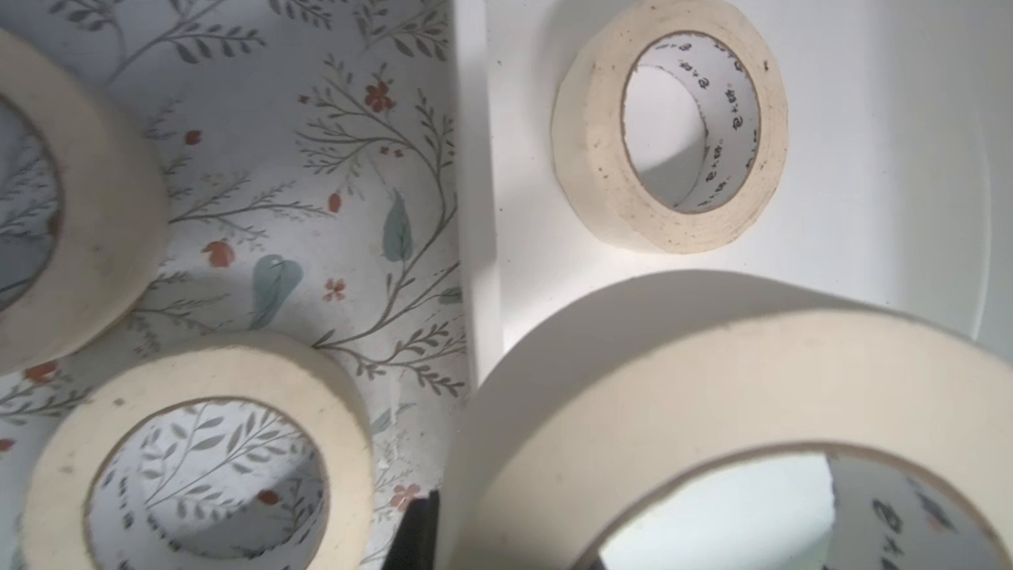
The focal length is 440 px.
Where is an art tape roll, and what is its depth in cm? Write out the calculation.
Location: (681, 34)
Opposite edges: (552, 120), (787, 120)
Span in pixels = 787 - 552 = 235 px
Real span ≈ 12.0 cm
Distance from the camera = focal length * real span / span in pixels = 440 * 12.0 / 235 = 22.5 cm
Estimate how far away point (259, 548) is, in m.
0.198
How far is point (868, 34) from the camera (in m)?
0.282
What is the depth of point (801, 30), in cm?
26.7
